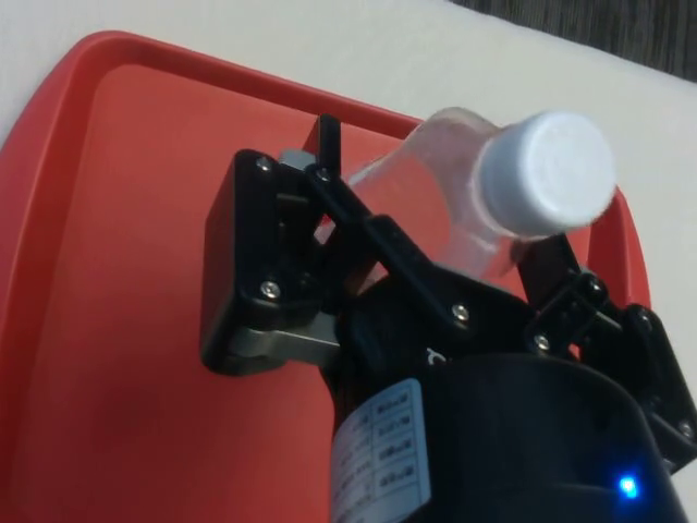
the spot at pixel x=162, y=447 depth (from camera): 35 centimeters.
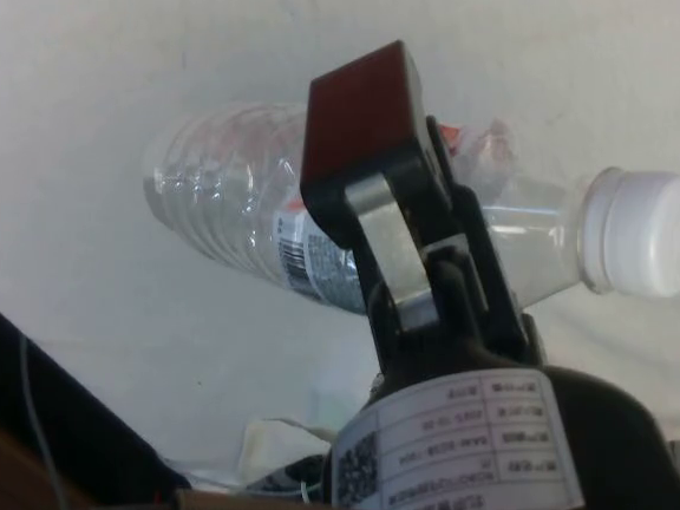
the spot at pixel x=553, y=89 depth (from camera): 50 centimeters.
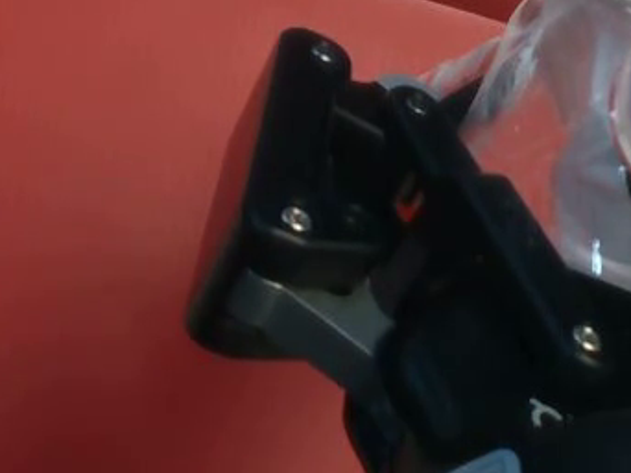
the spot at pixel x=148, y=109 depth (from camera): 37 centimeters.
